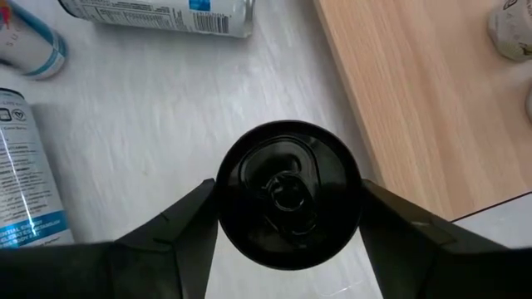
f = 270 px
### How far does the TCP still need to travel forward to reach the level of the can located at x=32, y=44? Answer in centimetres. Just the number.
13.5

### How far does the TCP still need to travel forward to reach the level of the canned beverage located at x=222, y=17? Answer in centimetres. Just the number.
14.9

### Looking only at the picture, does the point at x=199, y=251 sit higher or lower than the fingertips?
lower

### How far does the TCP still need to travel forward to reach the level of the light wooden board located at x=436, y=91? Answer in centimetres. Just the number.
13.2

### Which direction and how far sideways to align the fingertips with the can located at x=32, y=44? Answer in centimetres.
left: 19.8

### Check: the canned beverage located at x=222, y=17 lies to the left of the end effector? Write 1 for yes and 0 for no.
1

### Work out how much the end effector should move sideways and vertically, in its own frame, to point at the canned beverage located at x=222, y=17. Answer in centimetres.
left: 4.6; up: 7.9

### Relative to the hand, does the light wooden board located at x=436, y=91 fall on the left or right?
right

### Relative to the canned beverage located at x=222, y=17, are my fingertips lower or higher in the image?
lower

